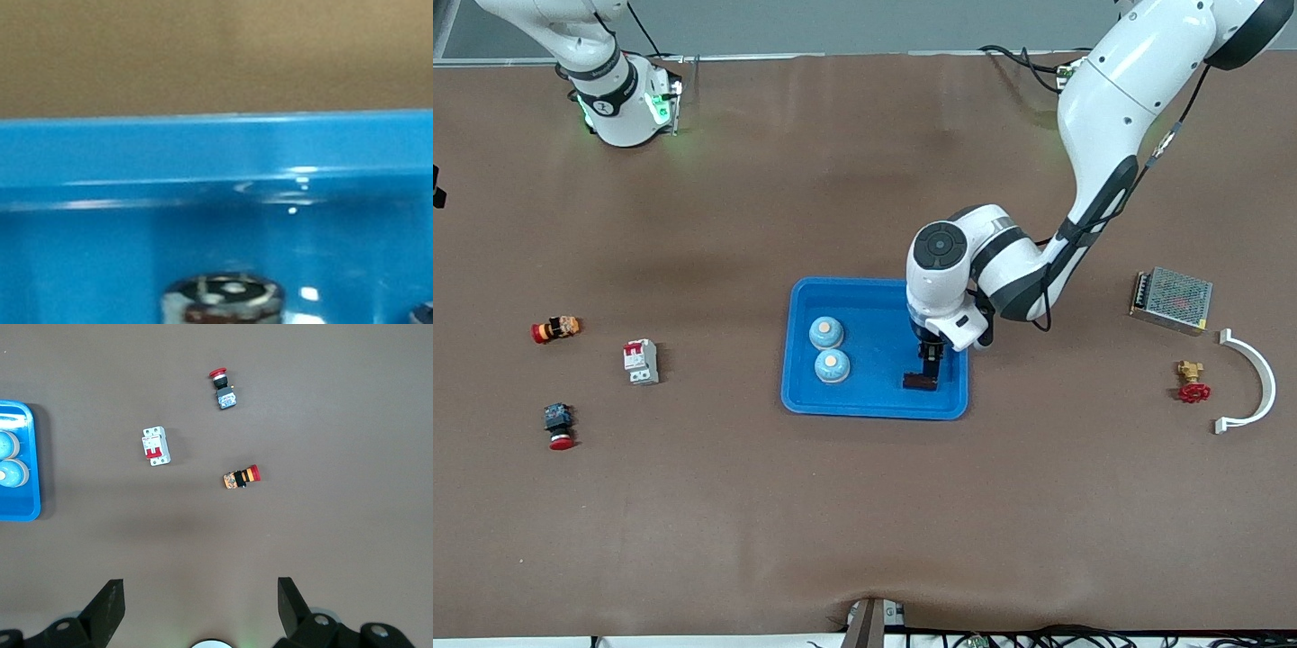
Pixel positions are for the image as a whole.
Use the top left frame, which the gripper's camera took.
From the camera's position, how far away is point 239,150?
0.126 m

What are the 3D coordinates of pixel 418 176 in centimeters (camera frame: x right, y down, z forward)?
(4.5, 0.3, 12.9)

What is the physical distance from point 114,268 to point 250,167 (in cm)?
5.6

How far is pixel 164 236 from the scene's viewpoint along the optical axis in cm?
16.0

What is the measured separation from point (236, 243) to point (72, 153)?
55 millimetres

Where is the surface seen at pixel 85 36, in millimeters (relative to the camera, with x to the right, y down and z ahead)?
(-34, -33, 157)

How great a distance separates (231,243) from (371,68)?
60 millimetres

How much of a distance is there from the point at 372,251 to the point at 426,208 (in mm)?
19

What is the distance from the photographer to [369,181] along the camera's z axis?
5.35 inches

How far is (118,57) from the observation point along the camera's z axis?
157mm

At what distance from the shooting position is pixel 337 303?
163mm

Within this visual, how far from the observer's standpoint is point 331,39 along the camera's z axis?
0.157 meters

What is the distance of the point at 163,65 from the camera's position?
15.7 cm

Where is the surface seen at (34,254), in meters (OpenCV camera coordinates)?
(-0.048, 0.025, 0.161)

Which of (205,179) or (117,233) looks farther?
(117,233)

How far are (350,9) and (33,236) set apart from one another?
10.4cm

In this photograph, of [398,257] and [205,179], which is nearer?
[205,179]

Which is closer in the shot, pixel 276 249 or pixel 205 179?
pixel 205 179

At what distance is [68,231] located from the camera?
16.0 cm

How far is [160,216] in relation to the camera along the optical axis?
0.525 feet

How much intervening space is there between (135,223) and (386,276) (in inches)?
2.76
